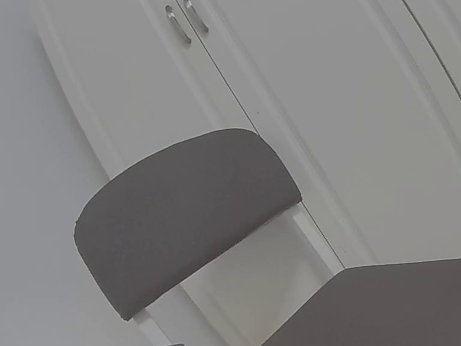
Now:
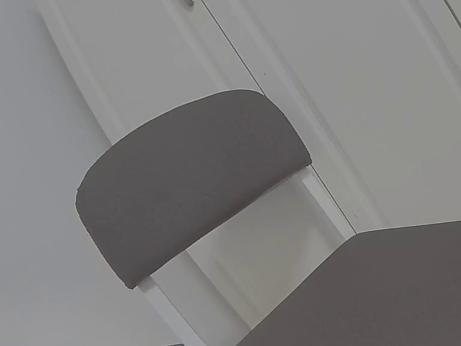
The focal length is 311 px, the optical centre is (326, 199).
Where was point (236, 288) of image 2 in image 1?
[226, 318]
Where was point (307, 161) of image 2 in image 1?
[298, 199]
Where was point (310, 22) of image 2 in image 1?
[303, 64]
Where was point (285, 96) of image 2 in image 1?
[277, 135]
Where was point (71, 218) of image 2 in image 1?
[67, 247]
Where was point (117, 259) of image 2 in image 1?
[114, 292]
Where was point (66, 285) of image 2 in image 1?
[58, 311]
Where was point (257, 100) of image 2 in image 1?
[251, 139]
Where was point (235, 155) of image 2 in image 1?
[228, 193]
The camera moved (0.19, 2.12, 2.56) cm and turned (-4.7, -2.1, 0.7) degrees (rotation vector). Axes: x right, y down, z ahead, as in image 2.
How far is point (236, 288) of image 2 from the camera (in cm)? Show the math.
Same point in image 1: (226, 318)
Lens distortion: too large to triangulate
Estimated depth ≈ 75.9 cm
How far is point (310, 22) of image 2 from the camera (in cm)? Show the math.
Same point in image 1: (303, 64)
Lens distortion: too large to triangulate
Estimated depth ≈ 55.1 cm
